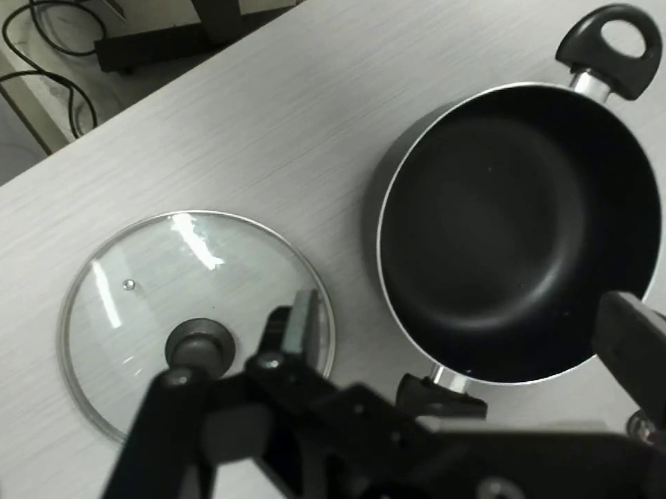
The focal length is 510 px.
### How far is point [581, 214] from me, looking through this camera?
About 47.6 centimetres.

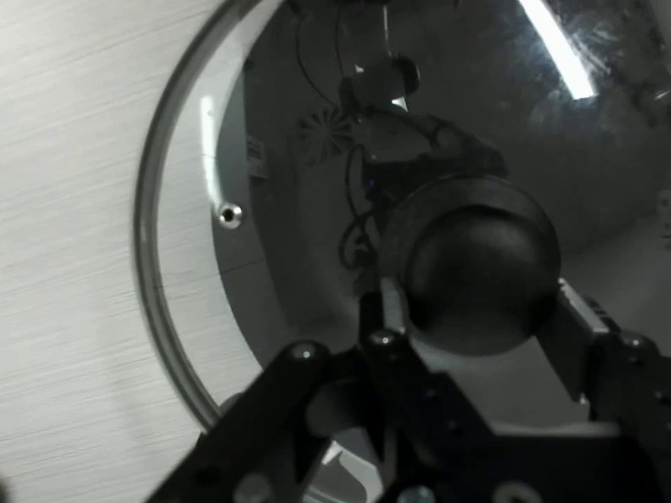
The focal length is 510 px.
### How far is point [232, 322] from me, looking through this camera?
About 34.3 centimetres.

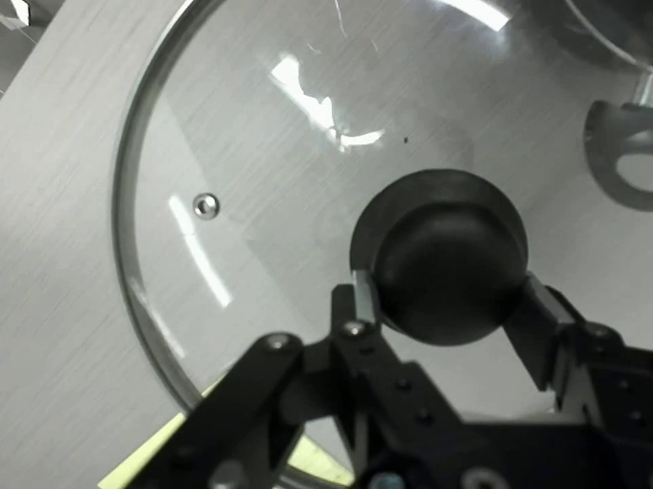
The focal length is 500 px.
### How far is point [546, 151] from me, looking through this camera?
About 39.0 centimetres.

